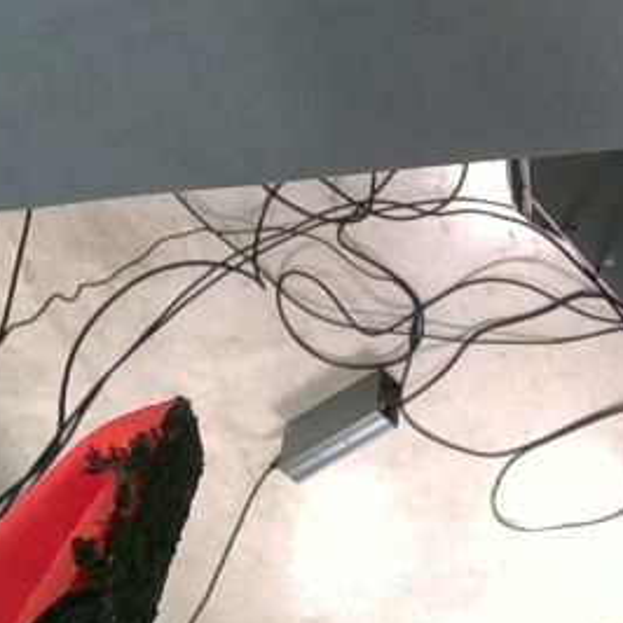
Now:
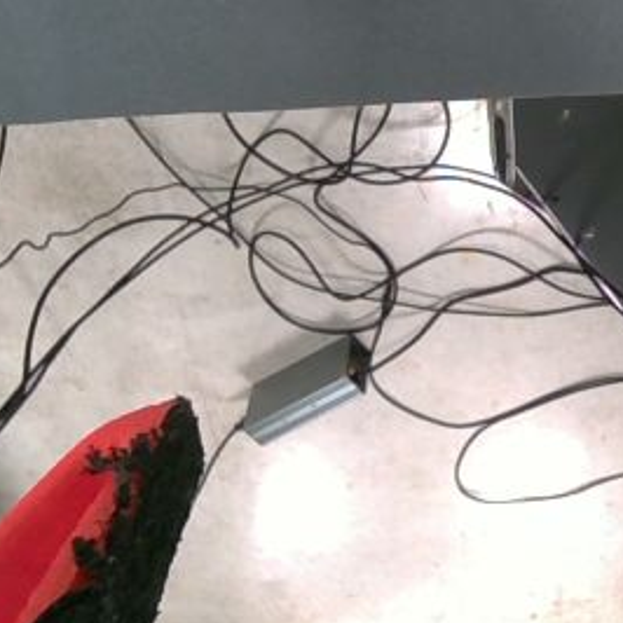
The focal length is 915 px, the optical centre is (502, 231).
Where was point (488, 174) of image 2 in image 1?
[506, 205]
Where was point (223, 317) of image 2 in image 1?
[254, 357]
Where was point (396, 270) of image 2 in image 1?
[422, 303]
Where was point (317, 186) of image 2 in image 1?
[339, 224]
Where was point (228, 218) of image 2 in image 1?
[254, 260]
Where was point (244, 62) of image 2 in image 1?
[231, 141]
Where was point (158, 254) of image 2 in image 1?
[187, 298]
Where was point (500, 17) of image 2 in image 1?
[473, 86]
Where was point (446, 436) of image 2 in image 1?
[480, 466]
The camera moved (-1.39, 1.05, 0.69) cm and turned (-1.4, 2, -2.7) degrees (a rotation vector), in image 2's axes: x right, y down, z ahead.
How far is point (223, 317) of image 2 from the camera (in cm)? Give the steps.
Match in image 1: (254, 357)
Lens distortion: small
Without the rotation = (254, 357) rotated by (1.4, -2, 2.7) degrees = (215, 323)
Shift in x = 215 - 223 = -8 px, too small to triangulate
Depth by eye ≈ 137.7 cm
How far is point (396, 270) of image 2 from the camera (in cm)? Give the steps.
Match in image 1: (422, 303)
Lens distortion: small
Without the rotation = (422, 303) rotated by (1.4, -2, 2.7) degrees = (387, 276)
Shift in x = 387 - 396 = -9 px, too small to triangulate
Depth by eye ≈ 133.8 cm
